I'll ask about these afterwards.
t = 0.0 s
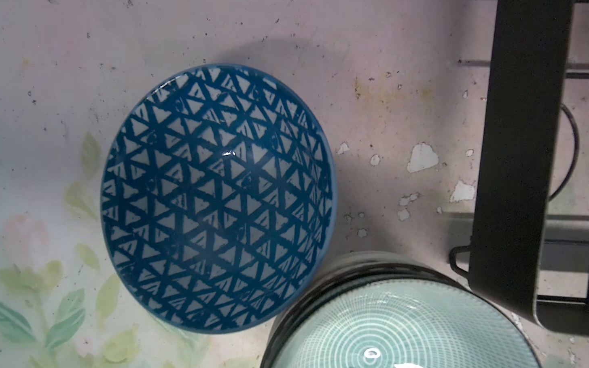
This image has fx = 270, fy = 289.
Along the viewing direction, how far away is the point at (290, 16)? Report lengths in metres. 0.199 m
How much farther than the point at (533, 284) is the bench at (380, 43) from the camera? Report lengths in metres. 0.079 m
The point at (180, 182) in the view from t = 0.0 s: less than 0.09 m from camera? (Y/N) N
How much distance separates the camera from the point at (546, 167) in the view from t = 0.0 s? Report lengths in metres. 0.115 m
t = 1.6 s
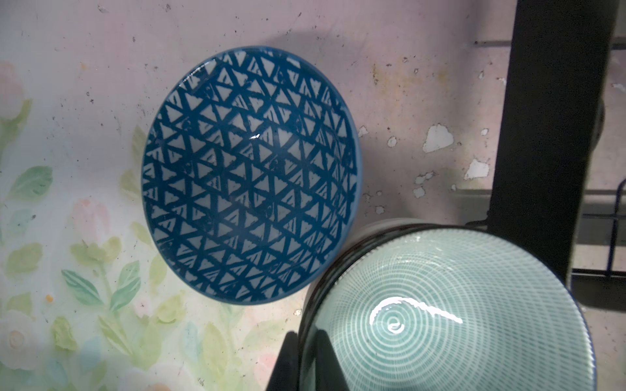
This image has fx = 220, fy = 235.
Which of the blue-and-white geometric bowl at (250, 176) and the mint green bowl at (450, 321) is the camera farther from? The blue-and-white geometric bowl
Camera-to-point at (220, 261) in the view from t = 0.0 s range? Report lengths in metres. 0.161 m
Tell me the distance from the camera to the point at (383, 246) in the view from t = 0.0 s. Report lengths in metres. 0.188 m
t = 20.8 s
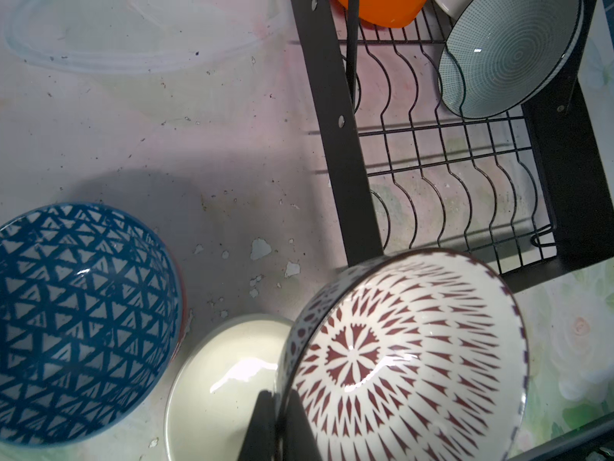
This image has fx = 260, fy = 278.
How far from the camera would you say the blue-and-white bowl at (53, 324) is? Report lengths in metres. 0.147 m
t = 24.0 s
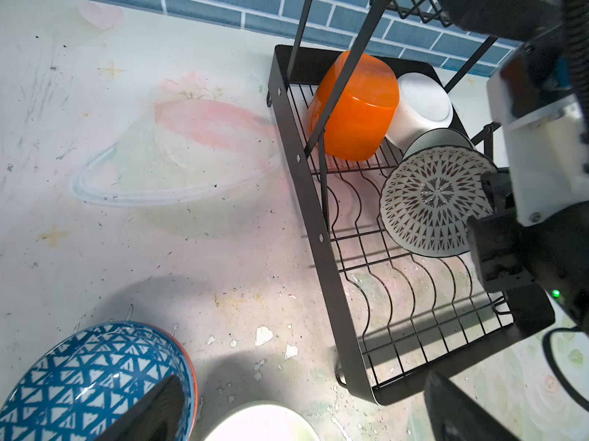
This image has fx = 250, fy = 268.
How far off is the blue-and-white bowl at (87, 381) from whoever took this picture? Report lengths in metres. 0.197 m
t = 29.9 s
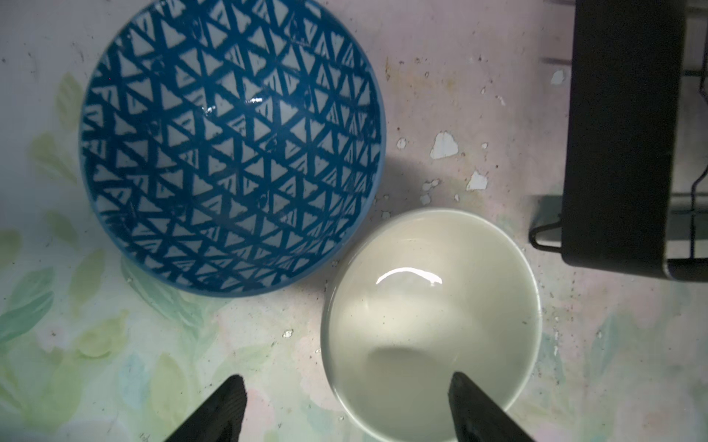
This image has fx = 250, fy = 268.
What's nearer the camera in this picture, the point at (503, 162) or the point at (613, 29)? The point at (613, 29)
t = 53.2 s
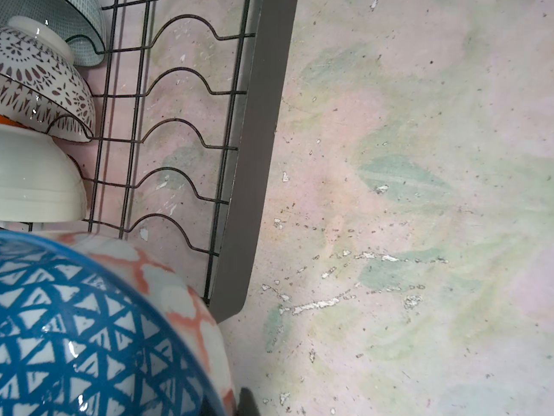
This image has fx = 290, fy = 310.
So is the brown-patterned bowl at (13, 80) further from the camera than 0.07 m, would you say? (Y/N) Y
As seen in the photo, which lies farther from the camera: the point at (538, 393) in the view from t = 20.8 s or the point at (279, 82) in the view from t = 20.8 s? The point at (538, 393) in the view from t = 20.8 s
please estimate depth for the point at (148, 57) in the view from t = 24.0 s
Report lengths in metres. 0.365 m
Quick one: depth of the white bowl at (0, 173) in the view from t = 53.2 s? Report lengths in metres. 0.167 m
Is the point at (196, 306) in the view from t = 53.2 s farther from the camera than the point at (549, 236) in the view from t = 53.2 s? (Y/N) N
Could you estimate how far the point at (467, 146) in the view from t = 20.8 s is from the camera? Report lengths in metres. 0.330 m
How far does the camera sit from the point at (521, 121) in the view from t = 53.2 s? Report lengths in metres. 0.181 m
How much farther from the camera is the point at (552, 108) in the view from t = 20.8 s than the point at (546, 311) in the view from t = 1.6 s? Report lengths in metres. 0.222 m
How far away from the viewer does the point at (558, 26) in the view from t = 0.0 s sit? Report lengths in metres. 0.118 m
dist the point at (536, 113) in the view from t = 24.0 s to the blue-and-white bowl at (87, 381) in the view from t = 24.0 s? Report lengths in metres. 0.337 m
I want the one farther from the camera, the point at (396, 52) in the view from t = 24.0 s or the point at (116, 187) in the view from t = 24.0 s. The point at (396, 52) in the view from t = 24.0 s
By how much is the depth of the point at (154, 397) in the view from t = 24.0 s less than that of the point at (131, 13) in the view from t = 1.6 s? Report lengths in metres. 0.098 m
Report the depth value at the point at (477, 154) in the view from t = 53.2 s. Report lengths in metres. 0.185 m
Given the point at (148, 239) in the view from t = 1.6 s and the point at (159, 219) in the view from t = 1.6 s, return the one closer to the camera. The point at (159, 219) in the view from t = 1.6 s
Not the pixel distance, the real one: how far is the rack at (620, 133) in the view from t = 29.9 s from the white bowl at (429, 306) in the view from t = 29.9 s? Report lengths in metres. 0.141 m
